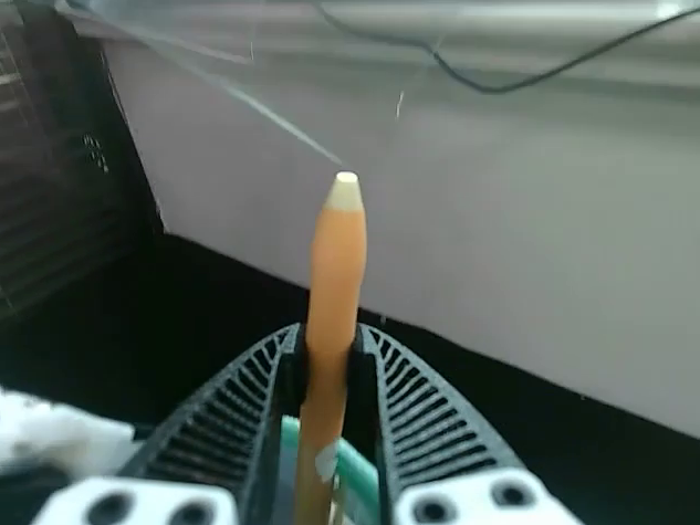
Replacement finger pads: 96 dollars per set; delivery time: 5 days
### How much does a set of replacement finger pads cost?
A set of replacement finger pads costs 96 dollars.

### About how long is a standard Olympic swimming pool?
An Olympic swimming pool is 50 metres long.

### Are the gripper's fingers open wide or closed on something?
Closed on something

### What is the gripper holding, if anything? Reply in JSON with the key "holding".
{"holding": "an orange, pencil-shaped object with a pale tip"}

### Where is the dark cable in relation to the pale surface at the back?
The dark cable runs across the top of the pale surface.

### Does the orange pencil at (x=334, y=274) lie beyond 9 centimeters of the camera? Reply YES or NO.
YES

